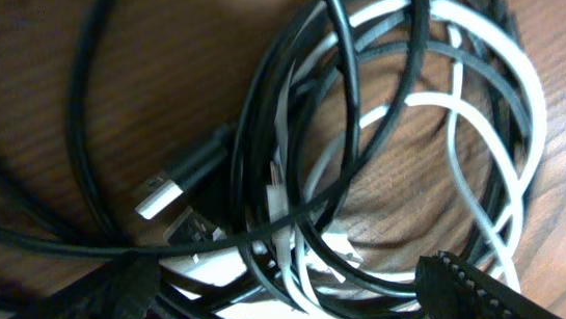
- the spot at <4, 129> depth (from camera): 92 mm
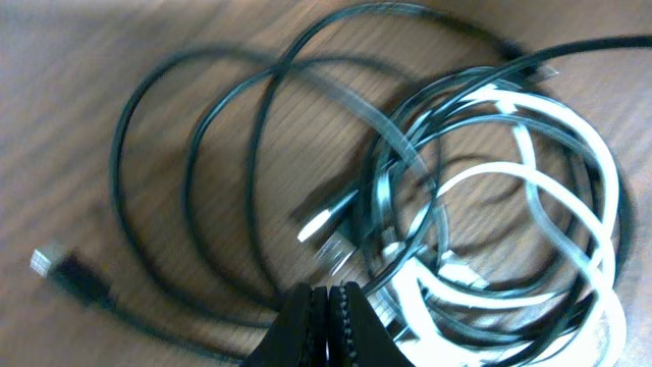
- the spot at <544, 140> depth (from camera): 172 mm
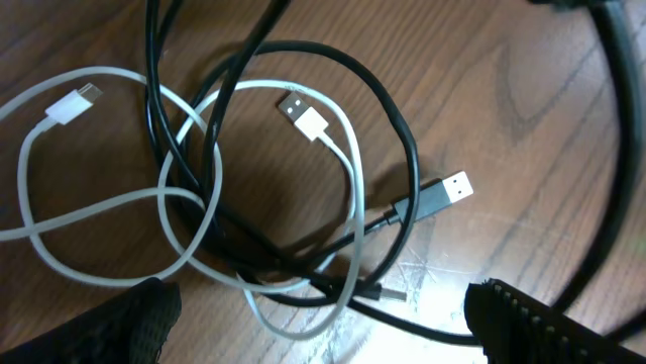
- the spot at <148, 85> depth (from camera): 160 mm
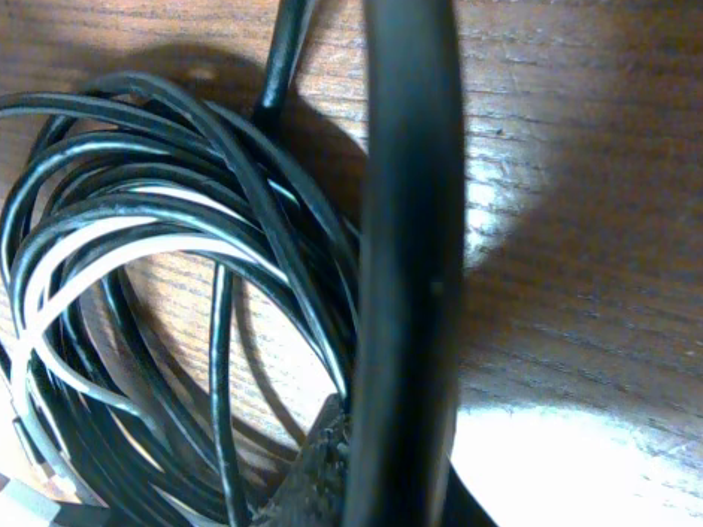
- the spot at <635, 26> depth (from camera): 59 mm
